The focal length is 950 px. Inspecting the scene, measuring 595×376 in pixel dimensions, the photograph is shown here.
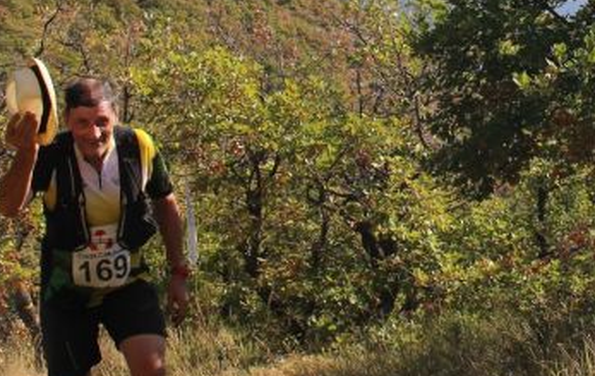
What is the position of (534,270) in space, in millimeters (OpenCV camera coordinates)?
(1651, 580, 6863)

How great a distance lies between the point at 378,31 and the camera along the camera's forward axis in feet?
41.3

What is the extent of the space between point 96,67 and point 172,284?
880cm

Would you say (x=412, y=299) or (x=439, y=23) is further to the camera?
(x=412, y=299)

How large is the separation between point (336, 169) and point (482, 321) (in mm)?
2118

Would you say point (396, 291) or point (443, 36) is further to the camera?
point (396, 291)

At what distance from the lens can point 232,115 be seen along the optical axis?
24.1ft

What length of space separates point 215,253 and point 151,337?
12.4ft

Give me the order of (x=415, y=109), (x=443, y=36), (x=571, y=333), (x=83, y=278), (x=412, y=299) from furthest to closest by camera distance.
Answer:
1. (x=415, y=109)
2. (x=412, y=299)
3. (x=443, y=36)
4. (x=571, y=333)
5. (x=83, y=278)

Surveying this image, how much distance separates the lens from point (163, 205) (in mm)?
4093

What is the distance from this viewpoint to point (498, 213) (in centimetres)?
798

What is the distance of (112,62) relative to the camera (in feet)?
38.9

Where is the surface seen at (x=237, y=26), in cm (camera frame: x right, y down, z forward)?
(-156, -414, 2459)

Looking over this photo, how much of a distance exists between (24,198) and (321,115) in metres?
4.01

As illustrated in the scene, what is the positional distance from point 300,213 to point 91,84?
3677 millimetres

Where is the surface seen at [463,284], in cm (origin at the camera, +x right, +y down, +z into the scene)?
(113, 66, 664)

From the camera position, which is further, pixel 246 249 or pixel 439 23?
pixel 246 249

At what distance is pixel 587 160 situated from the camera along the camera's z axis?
200 inches

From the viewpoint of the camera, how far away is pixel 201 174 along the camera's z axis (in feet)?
24.3

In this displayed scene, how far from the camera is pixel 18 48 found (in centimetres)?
2746

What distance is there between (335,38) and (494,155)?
10.1 metres

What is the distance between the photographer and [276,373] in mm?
5645

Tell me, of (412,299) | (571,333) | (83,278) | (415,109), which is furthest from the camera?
(415,109)
